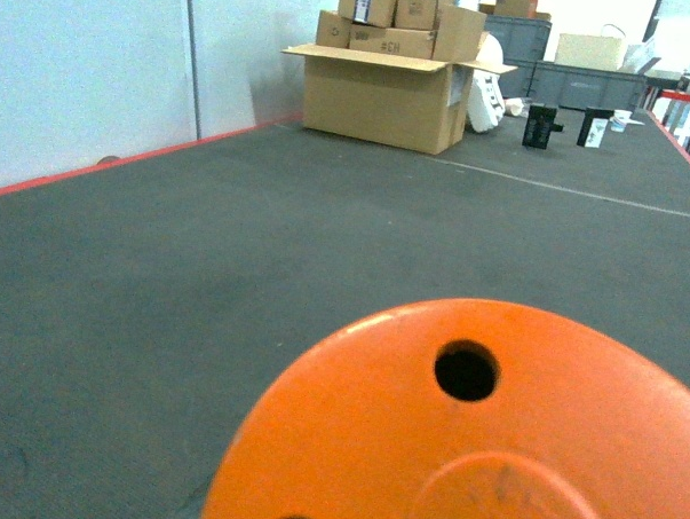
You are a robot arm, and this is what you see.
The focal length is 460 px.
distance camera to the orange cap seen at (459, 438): 65 millimeters
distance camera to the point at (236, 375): 471 millimeters
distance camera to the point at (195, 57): 1245 millimeters
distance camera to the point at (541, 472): 60 millimeters
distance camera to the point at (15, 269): 622 millimeters
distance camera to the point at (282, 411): 69 millimeters
